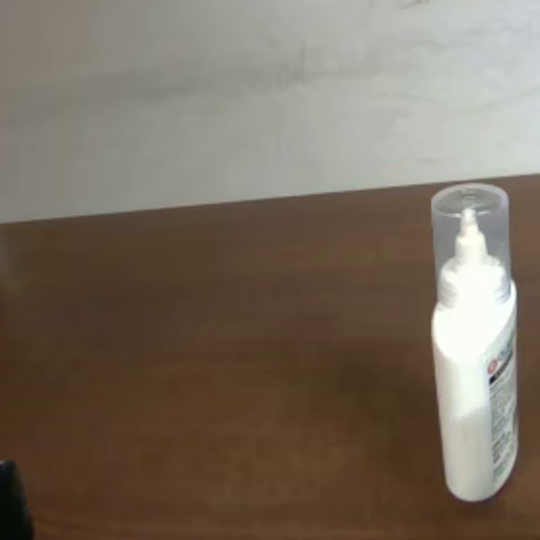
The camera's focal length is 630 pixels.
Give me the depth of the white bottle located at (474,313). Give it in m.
approx. 0.245 m

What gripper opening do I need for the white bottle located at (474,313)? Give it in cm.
approx. 3.3 cm

